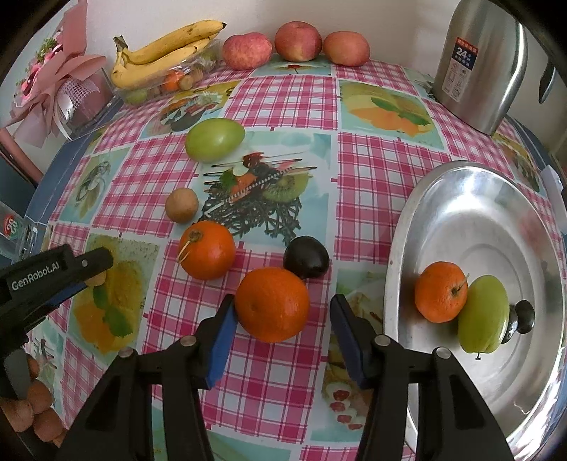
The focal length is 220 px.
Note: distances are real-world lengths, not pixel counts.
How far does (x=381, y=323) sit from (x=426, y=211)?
0.080m

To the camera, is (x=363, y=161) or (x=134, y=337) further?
(x=363, y=161)

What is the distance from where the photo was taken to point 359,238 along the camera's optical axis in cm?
14.1

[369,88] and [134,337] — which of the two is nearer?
[134,337]

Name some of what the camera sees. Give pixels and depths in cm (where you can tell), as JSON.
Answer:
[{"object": "orange", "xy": [272, 304], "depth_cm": 10.1}, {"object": "dark fruit", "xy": [307, 256], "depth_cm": 12.1}, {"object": "tray", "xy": [461, 199], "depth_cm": 13.3}, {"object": "counter", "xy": [284, 106], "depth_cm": 20.1}, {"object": "kettle", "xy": [478, 64]}]

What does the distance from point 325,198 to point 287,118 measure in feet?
0.337

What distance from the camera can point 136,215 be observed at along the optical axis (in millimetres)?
169

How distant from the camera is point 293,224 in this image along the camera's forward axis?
150 millimetres

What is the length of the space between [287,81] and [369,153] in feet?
0.525

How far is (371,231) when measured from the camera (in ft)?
0.467

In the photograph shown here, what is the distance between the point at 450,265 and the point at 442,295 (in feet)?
0.068

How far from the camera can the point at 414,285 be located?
0.387 feet

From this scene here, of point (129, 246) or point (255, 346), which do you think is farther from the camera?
point (129, 246)

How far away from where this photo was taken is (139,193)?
0.180 m

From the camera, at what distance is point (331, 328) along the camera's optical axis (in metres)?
0.122

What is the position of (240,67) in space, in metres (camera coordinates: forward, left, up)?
(0.254, 0.067, 0.278)

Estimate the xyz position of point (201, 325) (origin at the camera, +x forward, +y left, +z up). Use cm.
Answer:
(8.6, 3.5, -3.6)

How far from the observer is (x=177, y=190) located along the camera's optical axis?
0.146 metres
